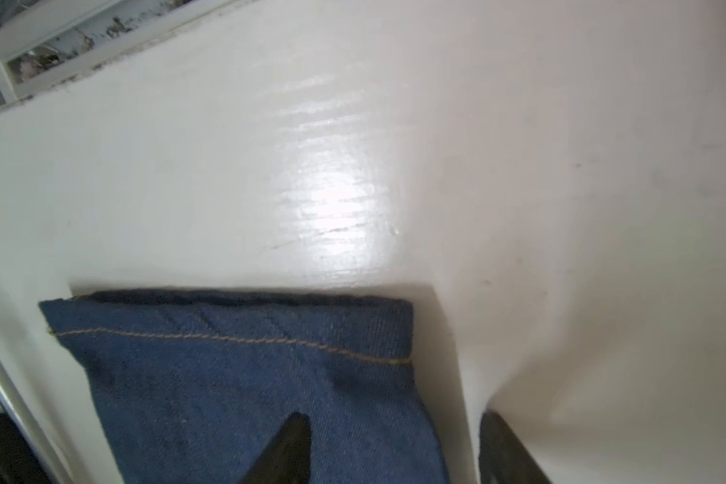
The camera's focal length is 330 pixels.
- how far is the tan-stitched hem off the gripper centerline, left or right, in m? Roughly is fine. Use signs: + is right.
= -0.12
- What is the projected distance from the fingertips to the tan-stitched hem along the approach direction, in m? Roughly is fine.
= 0.04
